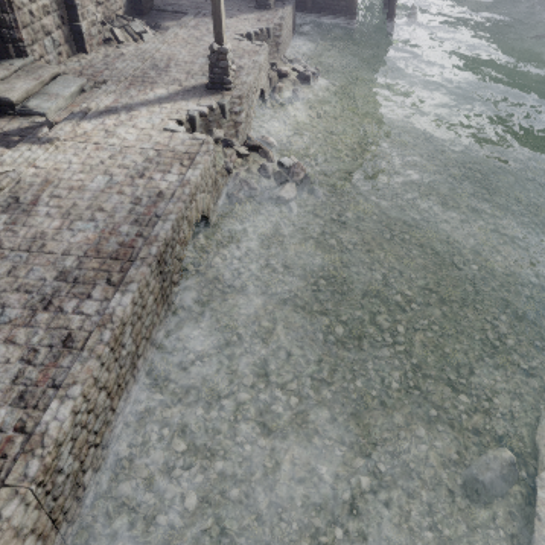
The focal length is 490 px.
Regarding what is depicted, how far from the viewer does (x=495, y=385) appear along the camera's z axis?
9.45 m

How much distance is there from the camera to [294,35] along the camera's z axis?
2455 centimetres

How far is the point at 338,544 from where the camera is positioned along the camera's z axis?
24.3ft

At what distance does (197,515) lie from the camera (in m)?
7.72

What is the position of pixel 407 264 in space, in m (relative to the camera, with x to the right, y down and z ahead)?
(3.48, -0.23, 12.10)

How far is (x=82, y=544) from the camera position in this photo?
7.43 m

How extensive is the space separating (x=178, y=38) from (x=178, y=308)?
1256cm

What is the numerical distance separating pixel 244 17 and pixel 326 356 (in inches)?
682

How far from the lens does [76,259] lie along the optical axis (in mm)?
9301

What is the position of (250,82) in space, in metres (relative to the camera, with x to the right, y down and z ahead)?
(-0.63, -6.04, 15.41)

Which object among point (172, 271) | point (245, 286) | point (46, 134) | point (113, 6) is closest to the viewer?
point (172, 271)

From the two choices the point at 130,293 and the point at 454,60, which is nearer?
the point at 130,293

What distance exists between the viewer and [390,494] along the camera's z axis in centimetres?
794

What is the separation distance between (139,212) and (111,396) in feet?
12.6

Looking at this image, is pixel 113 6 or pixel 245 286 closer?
pixel 245 286

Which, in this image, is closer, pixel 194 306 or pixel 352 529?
pixel 352 529

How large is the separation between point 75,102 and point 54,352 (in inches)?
359

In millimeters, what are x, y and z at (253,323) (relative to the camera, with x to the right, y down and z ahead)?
(-326, 1030, 10447)

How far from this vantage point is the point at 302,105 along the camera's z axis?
60.8ft

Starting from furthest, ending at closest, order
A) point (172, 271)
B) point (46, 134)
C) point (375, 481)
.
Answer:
1. point (46, 134)
2. point (172, 271)
3. point (375, 481)

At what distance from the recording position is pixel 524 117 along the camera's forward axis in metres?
19.3

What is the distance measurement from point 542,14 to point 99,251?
3614 centimetres

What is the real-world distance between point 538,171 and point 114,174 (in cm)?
1374
